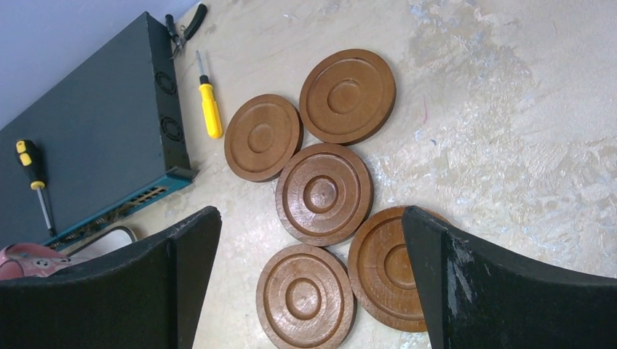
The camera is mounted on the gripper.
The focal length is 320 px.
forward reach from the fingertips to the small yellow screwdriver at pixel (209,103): 10 inches
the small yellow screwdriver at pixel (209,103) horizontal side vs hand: left
